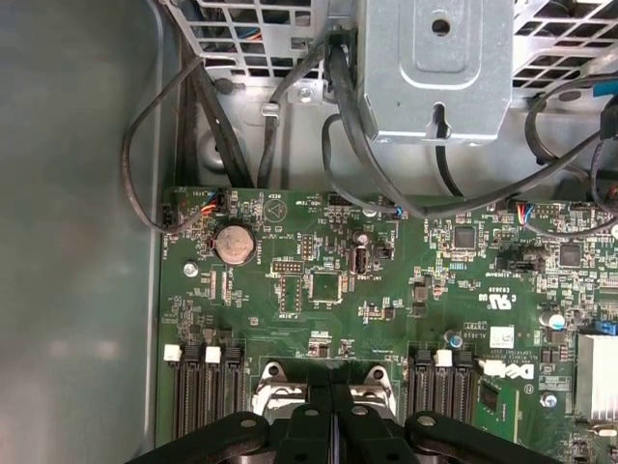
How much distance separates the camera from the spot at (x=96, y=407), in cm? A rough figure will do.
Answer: 15cm
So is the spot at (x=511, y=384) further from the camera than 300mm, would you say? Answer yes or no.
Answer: no
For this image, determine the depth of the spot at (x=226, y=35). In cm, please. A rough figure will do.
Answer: 17cm
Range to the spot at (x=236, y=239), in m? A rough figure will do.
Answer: 0.20m
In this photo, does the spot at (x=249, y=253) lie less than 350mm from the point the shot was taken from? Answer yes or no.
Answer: yes
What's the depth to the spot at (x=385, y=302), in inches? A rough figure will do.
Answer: 8in
